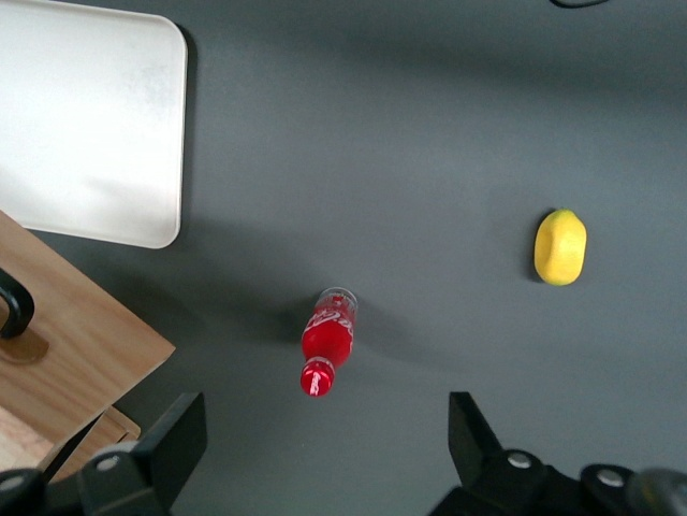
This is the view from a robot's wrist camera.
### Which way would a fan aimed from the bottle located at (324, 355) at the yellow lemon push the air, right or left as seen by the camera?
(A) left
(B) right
B

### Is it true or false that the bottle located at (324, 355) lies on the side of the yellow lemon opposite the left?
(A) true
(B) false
B

